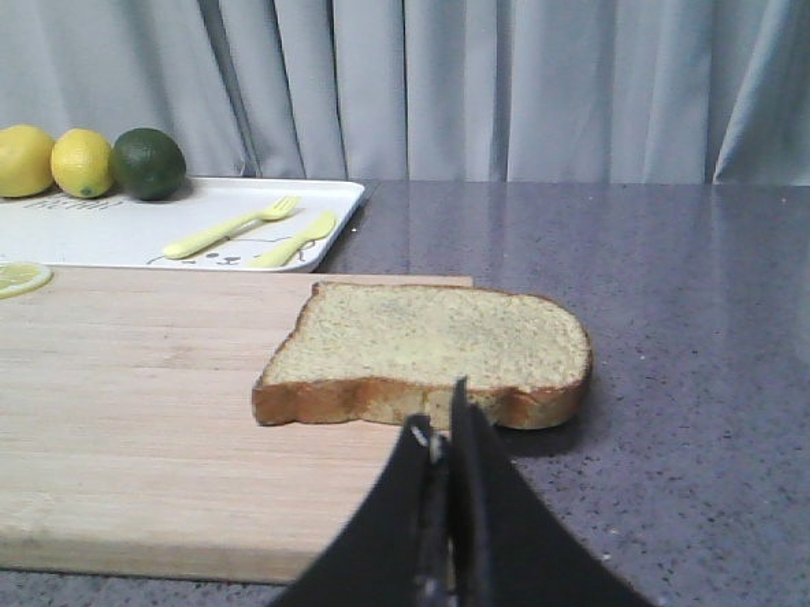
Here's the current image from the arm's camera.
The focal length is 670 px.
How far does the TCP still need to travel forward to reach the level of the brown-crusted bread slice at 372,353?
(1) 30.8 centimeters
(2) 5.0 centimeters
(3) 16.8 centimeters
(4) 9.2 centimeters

(3)

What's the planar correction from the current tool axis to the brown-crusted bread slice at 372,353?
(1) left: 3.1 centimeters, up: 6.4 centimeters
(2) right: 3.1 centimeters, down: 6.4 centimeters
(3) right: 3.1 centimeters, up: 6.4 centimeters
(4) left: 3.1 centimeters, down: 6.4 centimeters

(4)

